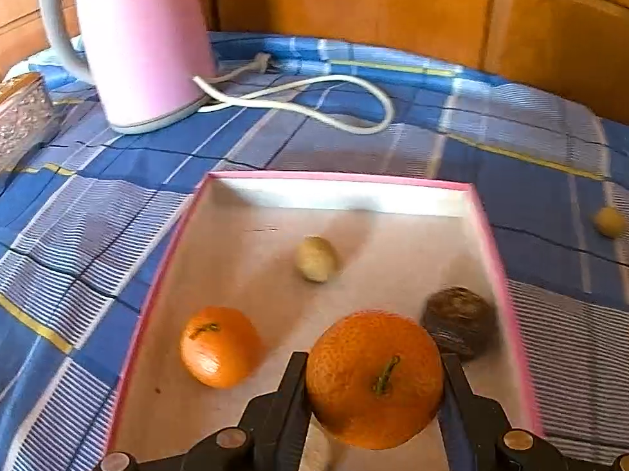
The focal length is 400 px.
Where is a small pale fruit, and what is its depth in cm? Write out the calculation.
Position in the image: (316, 256)
Edges: (300, 243), (332, 275)
Span in the image = sqrt((332 - 300)^2 + (275 - 243)^2) = 45 px
True span: about 2.6 cm
Depth = focal length * true span / span in the image = 400 * 2.6 / 45 = 23.1 cm
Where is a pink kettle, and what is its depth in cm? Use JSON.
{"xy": [141, 22], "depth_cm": 28.7}
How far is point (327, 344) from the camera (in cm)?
10.4
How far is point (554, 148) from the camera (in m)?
0.361
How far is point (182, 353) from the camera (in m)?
0.170
